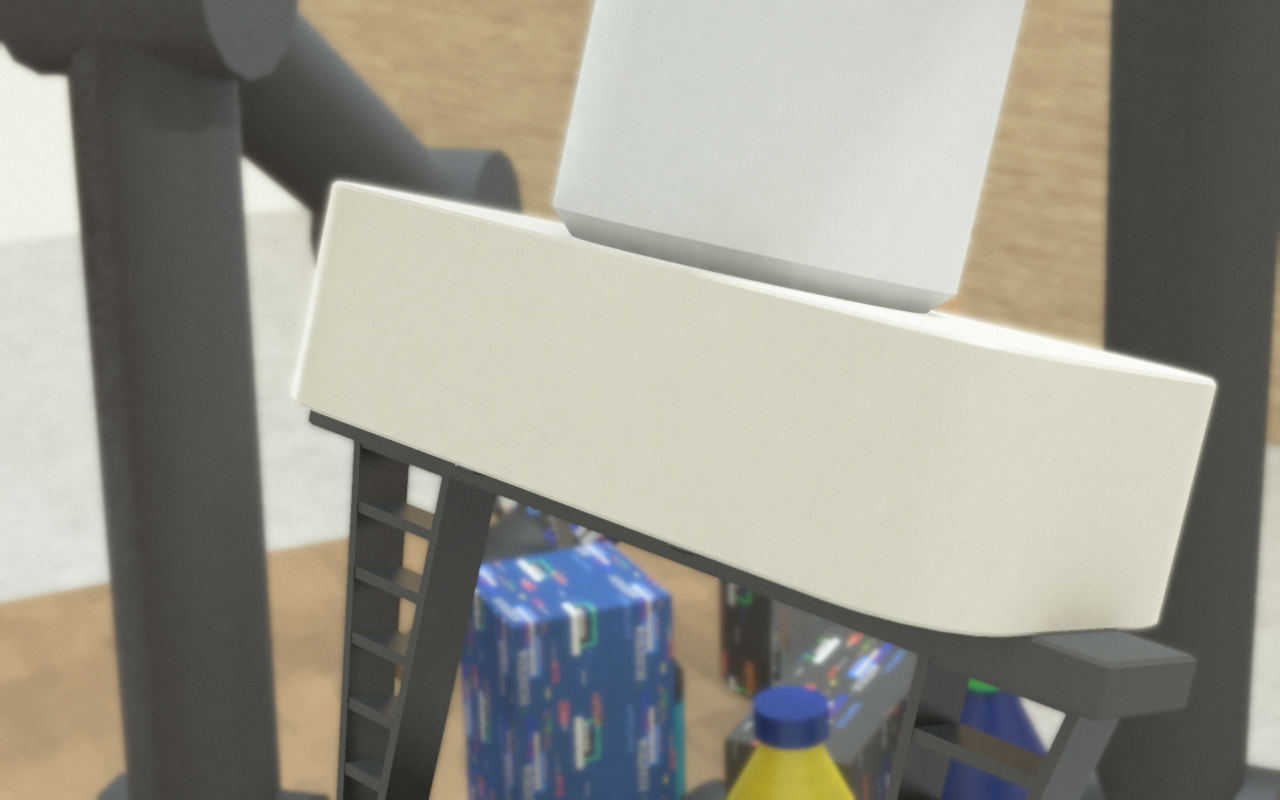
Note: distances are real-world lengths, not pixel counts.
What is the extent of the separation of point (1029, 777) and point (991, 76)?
0.253 feet

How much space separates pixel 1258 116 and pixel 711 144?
394 mm

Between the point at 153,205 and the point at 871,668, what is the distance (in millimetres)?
394

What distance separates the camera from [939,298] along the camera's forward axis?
0.226 metres

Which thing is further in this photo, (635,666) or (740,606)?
(740,606)

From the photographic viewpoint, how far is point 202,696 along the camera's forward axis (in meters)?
0.768

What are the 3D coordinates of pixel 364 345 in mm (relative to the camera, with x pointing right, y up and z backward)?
(-33, 7, -237)

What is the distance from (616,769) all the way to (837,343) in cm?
69.4

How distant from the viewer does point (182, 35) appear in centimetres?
68.9

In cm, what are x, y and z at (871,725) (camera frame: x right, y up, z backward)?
(10.0, -14.1, -85.4)

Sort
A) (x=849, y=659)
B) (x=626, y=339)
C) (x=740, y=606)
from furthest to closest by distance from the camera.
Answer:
(x=740, y=606)
(x=849, y=659)
(x=626, y=339)

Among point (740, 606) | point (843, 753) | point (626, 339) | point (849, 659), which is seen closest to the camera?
point (626, 339)

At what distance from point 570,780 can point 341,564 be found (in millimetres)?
606

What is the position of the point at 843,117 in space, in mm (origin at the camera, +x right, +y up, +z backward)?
(22, 30, -210)

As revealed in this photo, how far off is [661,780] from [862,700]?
0.316 ft

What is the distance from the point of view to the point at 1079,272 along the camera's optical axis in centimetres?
369.0

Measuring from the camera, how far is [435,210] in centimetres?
23.1

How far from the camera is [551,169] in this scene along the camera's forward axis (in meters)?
4.899

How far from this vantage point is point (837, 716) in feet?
2.832

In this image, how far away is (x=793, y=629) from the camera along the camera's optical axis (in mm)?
1039

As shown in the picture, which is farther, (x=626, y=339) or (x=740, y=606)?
(x=740, y=606)

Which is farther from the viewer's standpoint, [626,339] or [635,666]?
[635,666]

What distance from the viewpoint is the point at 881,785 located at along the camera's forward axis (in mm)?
866
